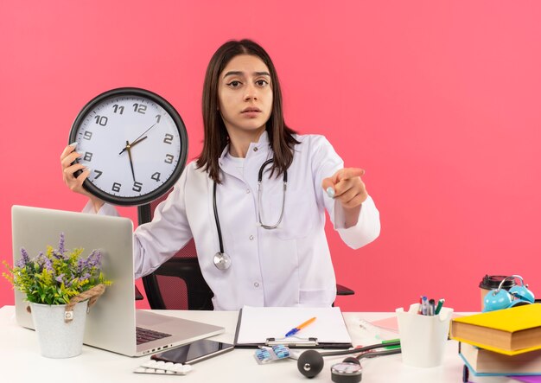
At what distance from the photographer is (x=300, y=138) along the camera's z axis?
92.4 inches

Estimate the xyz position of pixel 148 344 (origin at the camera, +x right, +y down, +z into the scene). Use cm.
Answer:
(-27, 34, 148)

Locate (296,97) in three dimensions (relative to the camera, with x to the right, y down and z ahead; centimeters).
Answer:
(13, -48, 343)

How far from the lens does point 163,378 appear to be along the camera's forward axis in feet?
4.33

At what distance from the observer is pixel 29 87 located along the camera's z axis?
349 centimetres

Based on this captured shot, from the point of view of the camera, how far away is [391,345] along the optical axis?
57.3 inches

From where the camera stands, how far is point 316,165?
7.42 ft

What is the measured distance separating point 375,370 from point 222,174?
3.61 feet

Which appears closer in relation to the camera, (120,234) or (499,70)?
(120,234)

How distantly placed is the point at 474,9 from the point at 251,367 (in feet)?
8.43

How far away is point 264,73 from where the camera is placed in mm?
2266

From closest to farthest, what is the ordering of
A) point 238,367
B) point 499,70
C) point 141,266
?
point 238,367 < point 141,266 < point 499,70

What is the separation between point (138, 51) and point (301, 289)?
1772mm

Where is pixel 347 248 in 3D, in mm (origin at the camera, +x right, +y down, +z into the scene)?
(392, 289, 3436)

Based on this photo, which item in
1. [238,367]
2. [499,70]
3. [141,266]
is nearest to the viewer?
[238,367]

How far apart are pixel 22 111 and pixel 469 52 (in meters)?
2.29

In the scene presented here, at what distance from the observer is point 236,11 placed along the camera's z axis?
11.2 feet

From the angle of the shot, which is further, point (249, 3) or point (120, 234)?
point (249, 3)

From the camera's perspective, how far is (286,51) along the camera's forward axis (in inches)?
134

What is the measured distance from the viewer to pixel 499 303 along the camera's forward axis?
1.40m

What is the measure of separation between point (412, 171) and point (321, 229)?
126 centimetres

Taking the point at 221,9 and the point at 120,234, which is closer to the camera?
the point at 120,234

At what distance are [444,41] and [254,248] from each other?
1757 millimetres
